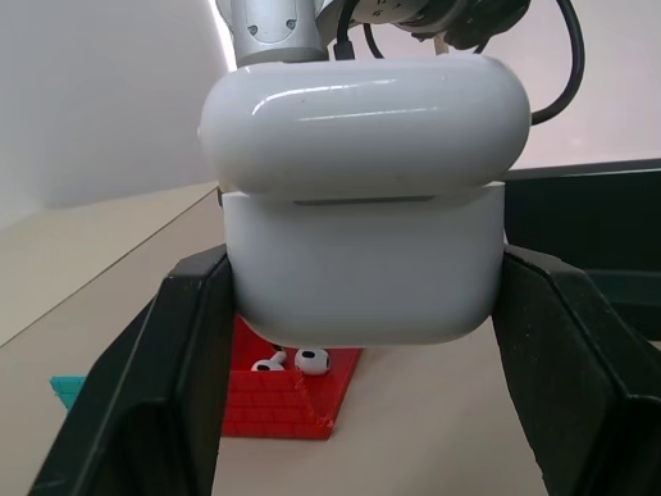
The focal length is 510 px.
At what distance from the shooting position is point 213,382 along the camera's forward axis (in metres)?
0.076

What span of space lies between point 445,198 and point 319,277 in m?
0.024

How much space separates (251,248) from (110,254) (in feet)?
1.645

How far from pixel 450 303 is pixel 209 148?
1.84 inches

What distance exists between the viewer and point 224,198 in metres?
0.085

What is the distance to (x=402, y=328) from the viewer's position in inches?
3.45

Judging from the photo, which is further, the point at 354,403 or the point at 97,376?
the point at 354,403

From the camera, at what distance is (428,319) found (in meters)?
0.087

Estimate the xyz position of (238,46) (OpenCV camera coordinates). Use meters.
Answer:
(-0.044, -0.096, 0.236)

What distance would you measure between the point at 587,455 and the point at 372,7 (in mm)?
259

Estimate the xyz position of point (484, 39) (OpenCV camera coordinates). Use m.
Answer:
(0.105, -0.142, 0.341)

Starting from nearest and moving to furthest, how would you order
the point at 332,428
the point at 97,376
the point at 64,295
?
the point at 97,376
the point at 332,428
the point at 64,295

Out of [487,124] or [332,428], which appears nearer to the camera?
[487,124]

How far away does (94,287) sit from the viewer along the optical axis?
1.478 ft

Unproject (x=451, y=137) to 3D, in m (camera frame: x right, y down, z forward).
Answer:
(0.017, -0.015, 0.070)

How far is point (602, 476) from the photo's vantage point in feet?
0.214

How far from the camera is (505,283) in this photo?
0.291 feet

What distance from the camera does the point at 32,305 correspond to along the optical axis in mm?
442

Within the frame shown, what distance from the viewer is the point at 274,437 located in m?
0.220

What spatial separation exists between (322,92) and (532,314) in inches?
1.82

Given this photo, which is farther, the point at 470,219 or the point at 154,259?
the point at 154,259

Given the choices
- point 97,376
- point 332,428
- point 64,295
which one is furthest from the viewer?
point 64,295
